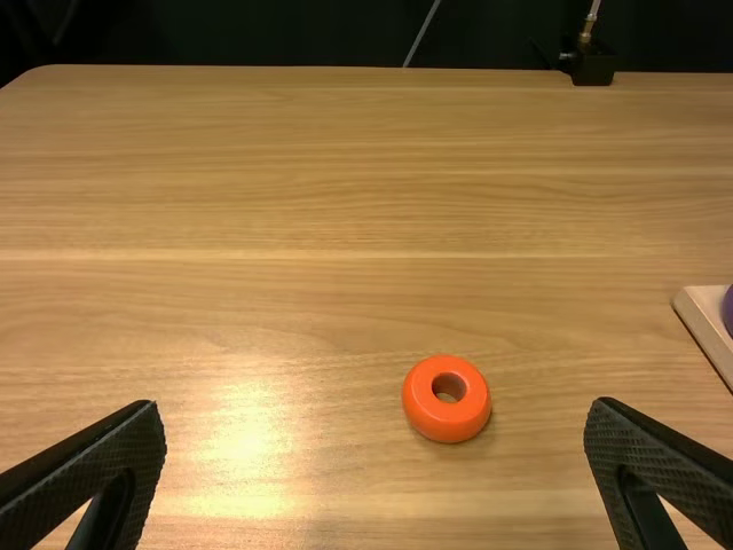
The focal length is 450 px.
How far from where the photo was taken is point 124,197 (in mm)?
355

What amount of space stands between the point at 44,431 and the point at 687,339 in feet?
1.152

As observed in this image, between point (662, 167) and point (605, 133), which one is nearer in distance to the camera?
point (662, 167)

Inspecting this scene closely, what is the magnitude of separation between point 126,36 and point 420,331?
22.47 inches

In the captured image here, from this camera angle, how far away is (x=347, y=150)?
1.355 feet

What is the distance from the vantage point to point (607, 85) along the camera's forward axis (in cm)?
53.5

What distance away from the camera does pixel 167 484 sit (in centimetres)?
19.9

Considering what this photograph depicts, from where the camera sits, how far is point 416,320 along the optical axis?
10.62 inches

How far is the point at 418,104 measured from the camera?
485 mm

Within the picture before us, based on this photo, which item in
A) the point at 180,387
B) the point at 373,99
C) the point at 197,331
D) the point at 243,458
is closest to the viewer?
the point at 243,458

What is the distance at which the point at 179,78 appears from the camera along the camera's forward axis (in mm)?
527

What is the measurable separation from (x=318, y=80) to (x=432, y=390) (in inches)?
17.03

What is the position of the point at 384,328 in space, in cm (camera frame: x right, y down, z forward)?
(0.8, 3.3, 26.5)

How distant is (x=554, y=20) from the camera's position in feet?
1.839

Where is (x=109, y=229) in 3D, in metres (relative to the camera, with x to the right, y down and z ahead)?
(-0.191, -0.031, 0.326)

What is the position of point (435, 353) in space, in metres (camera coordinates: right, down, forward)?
(0.037, 0.045, 0.252)

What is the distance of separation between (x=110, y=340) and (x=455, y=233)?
9.21 inches

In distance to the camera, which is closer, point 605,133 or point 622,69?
point 605,133

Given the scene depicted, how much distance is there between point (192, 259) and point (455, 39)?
45.1 centimetres

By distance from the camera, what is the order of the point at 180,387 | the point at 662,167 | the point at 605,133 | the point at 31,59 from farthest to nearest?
the point at 31,59
the point at 605,133
the point at 662,167
the point at 180,387

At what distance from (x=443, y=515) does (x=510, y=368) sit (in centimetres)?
8.8

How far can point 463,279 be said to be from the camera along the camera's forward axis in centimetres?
29.6
